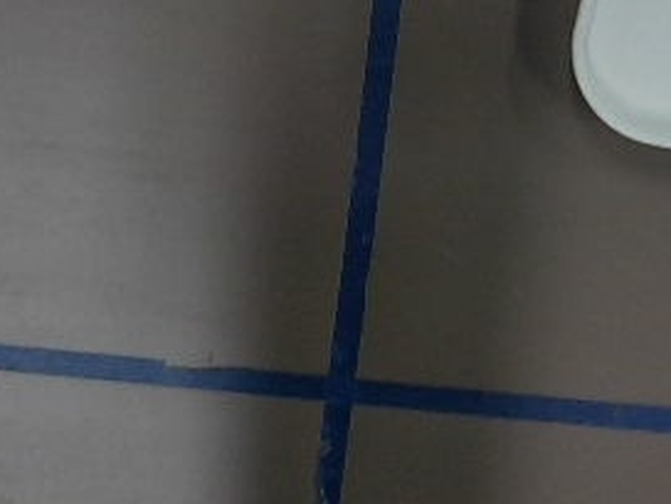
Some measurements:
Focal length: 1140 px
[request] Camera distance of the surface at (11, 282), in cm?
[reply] 40.1 centimetres.
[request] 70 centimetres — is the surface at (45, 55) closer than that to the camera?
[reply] Yes.
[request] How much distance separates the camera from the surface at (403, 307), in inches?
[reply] Roughly 16.3 inches from the viewpoint.
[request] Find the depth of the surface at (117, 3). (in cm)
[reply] 38.0 centimetres from the camera.
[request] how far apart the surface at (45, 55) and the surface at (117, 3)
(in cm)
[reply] About 3.0 centimetres, straight-line.
